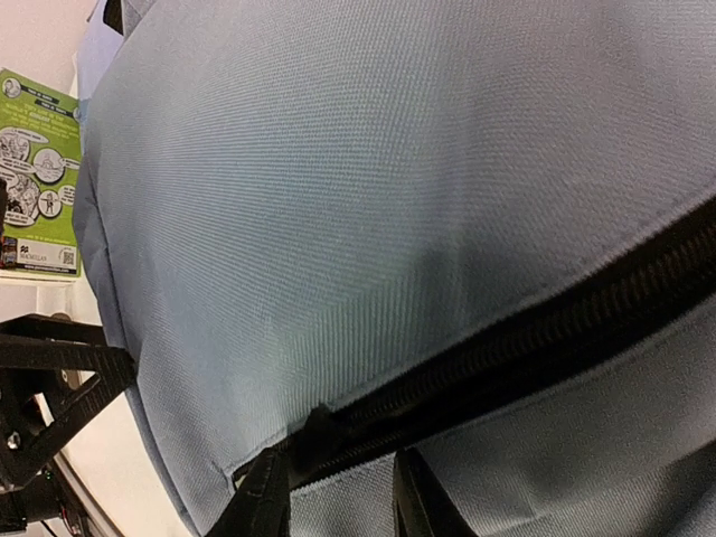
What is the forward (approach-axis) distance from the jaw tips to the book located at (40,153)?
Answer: Around 243 mm.
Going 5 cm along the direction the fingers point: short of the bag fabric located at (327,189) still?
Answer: Nope.
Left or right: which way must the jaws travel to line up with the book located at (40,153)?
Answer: Left.
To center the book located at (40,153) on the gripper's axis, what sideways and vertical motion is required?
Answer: Left: 305 mm / up: 63 mm.
